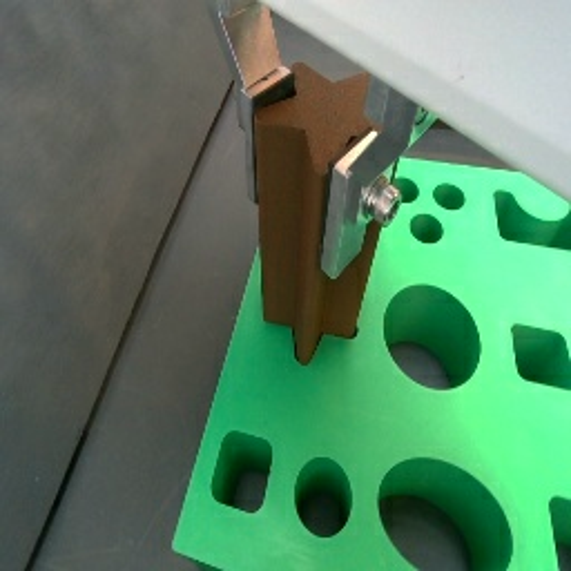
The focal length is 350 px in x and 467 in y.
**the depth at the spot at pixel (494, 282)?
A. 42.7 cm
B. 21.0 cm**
B. 21.0 cm

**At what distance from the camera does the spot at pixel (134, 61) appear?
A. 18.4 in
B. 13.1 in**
B. 13.1 in

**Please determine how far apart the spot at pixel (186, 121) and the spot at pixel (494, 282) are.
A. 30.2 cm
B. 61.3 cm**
A. 30.2 cm

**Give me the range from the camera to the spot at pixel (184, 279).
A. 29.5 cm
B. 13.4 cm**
A. 29.5 cm

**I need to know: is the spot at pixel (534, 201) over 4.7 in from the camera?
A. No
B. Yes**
B. Yes

